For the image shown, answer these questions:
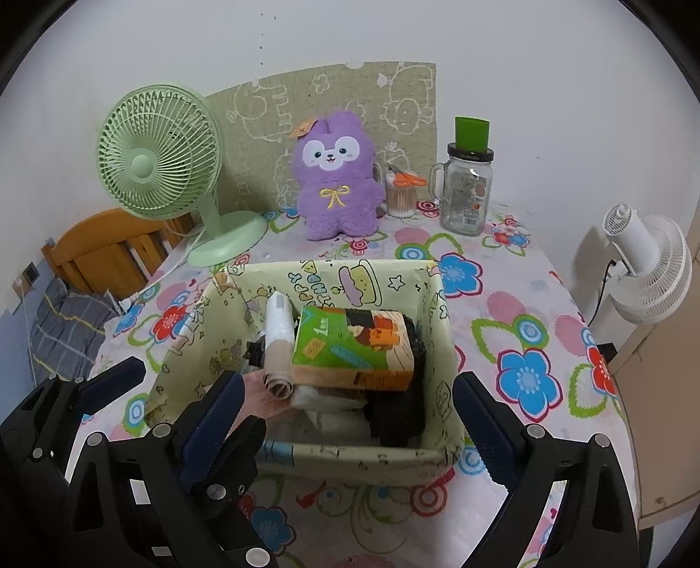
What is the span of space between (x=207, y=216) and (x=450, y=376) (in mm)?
465

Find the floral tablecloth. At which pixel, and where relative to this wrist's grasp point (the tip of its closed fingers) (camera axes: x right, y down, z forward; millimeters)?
[525,332], offset (201, 1, 128)

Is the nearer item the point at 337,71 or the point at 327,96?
the point at 337,71

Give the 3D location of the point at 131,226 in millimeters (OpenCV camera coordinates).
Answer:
(-582, -197, 529)

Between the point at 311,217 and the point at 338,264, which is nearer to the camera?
the point at 338,264

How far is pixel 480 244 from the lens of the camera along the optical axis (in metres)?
0.38

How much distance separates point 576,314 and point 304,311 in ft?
1.12

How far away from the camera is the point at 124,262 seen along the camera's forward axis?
62.7cm

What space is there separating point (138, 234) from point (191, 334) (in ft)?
1.99

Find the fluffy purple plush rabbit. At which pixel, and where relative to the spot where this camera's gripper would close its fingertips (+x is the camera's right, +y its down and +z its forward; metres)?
(335, 181), offset (-0.020, -0.214, 0.251)

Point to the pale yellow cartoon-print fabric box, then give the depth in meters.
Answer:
(440, 306), 0.173 meters

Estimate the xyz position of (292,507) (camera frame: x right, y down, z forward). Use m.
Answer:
(-0.045, 0.167, 0.165)

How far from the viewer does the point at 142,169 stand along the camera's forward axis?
248 mm

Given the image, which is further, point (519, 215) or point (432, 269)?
point (519, 215)

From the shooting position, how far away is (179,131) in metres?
0.24

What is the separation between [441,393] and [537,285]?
277 mm

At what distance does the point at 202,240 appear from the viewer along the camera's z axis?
0.45 meters

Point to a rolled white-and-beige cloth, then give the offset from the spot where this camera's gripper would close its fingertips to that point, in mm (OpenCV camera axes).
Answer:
(279, 345), offset (-48, -5, 49)

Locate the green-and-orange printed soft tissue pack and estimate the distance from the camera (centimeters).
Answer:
(355, 348), 15.6 centimeters

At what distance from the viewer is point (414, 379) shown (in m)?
0.18

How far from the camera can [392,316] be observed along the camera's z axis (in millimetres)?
183

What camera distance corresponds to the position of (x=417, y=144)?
1.410ft
